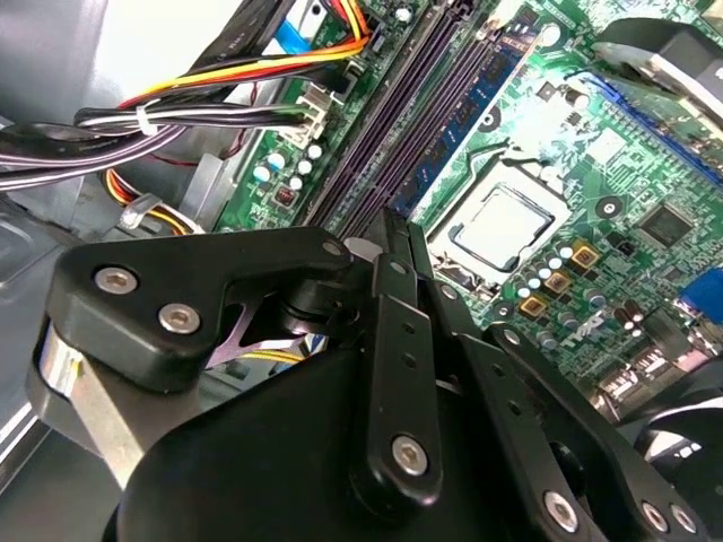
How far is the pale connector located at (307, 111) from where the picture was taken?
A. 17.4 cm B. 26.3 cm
A.
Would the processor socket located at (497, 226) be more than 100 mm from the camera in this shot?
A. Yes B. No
A.
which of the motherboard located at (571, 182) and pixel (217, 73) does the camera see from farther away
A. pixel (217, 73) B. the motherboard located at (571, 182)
B.
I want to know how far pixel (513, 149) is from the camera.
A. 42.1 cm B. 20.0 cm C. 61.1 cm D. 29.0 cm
B.
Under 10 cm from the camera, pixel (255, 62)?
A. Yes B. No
B.
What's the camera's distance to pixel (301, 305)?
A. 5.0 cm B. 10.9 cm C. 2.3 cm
B.
